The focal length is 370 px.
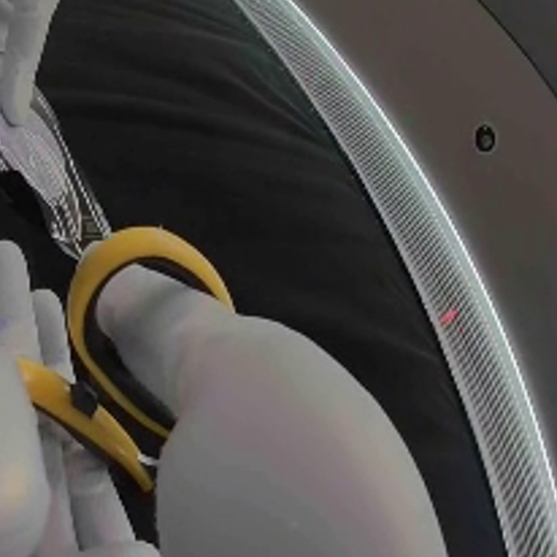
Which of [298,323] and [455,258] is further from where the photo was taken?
[455,258]

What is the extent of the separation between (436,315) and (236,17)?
4.783ft

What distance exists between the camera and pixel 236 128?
4.025 feet

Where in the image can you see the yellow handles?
(123,352)

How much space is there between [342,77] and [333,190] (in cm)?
48.7

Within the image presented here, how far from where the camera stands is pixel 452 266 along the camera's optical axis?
1426mm

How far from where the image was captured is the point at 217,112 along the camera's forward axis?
120.9 centimetres

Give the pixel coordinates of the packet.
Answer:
[25,158]

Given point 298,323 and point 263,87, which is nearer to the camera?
point 298,323

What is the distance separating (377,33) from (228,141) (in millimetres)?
831

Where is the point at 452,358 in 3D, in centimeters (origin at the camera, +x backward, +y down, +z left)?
(-143.9, 22.1, -71.7)

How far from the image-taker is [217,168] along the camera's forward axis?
41.73 inches

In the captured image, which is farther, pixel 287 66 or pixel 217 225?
pixel 287 66

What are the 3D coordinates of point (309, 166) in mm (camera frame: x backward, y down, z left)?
(-1407, -337, -126)

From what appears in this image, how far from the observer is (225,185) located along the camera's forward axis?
41.15 inches

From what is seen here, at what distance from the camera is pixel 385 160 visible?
5.085ft

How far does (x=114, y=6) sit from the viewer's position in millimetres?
1214

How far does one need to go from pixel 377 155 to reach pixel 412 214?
0.243 metres

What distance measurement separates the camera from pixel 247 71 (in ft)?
4.943
